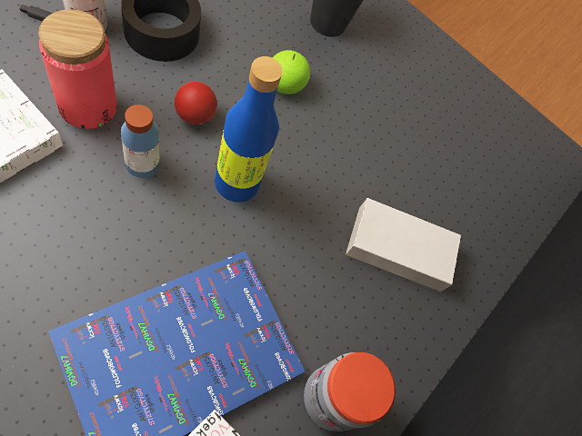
I'd like to know how much farther point (218, 131) is than the bottle at (249, 133) from where the camera is. Round it.
About 17 cm

I'd like to know how much farther the ball at (195, 103) is than the jar at (78, 67) from where the camera is. Round it.
About 10 cm

I'd like to know how much farther point (566, 30) is than point (55, 391) from where the camera is. Round it.
About 170 cm

What's the distance to point (109, 94) from the camera position? Round it.
About 66 cm

Report the depth value at point (85, 17). Round it.
About 59 cm

How far back from the lens is point (459, 265)? Round it.
About 73 cm

